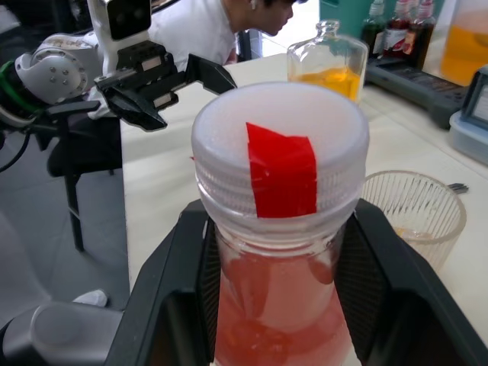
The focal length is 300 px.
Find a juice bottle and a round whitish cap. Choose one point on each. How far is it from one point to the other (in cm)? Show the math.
Juice bottle: at (329, 61), depth ≈ 37.4 cm
Round whitish cap: at (292, 110), depth ≈ 7.0 cm
Offset in the image plane ≈ 16.3 cm
Depth offset = 37.4 − 7.0 = 30.4 cm
Distance = √(offset in the image plane² + depth offset²) = √(16.3² + 30.4²) = 34.5 cm
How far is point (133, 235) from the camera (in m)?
0.31
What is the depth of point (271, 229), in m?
0.06
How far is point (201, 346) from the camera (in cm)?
6.4
